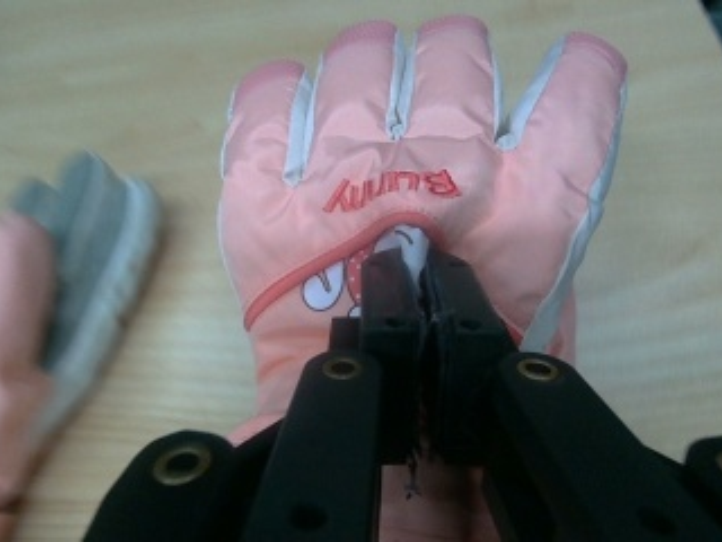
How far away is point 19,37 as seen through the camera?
14.73 inches

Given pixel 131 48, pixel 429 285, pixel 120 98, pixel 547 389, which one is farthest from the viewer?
pixel 131 48

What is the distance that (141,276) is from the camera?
8.49 inches

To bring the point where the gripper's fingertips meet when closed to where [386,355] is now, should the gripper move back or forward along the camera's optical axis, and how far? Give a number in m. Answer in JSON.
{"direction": "back", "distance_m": 0.033}

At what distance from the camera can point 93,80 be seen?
1.070 ft

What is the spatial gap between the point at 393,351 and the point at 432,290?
20 millimetres

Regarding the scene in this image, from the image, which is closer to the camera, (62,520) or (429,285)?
(429,285)

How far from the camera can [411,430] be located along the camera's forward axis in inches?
3.23

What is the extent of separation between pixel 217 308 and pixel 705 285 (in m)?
0.195

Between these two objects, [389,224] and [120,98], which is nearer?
[389,224]

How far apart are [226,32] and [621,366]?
0.306 meters

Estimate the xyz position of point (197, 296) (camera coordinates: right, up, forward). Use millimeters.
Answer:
(-74, -12, 221)

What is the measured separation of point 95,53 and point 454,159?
328 mm

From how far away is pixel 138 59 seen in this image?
0.329 m

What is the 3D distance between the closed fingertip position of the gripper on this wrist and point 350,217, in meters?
0.024

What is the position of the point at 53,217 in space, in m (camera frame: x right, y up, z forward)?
(-0.142, 0.025, 0.226)

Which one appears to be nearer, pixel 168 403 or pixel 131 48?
pixel 168 403

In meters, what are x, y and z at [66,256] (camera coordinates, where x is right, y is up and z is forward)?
(-0.126, 0.006, 0.210)

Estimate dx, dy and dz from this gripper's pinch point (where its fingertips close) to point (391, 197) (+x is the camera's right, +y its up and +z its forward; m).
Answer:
(-0.002, 0.024, 0.006)

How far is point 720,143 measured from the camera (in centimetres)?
21.2

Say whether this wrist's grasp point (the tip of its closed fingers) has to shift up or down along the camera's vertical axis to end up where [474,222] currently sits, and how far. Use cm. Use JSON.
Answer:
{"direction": "up", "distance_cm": 1.8}

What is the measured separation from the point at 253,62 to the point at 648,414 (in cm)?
27.8

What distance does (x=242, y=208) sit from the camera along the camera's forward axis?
0.137 metres

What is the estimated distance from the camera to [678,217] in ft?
0.650

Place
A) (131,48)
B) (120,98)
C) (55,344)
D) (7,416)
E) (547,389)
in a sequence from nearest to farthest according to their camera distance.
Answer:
1. (547,389)
2. (7,416)
3. (55,344)
4. (120,98)
5. (131,48)

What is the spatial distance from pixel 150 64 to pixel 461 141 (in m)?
0.275

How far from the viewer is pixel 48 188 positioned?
9.80 inches
